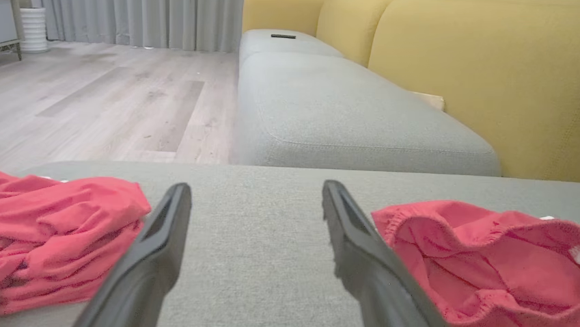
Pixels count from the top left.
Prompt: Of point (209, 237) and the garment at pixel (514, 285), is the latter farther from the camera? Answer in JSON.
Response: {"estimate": false}

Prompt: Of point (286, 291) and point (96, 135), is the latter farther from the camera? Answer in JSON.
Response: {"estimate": true}

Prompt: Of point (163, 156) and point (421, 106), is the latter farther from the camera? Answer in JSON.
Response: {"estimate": false}

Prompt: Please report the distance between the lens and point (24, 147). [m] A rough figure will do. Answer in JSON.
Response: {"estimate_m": 1.19}

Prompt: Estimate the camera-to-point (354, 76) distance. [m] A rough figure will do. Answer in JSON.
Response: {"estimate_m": 1.20}

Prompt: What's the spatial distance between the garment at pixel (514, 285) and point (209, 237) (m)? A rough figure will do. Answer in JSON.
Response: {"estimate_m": 0.25}

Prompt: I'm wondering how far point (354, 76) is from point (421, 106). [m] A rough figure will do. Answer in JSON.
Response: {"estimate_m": 0.32}

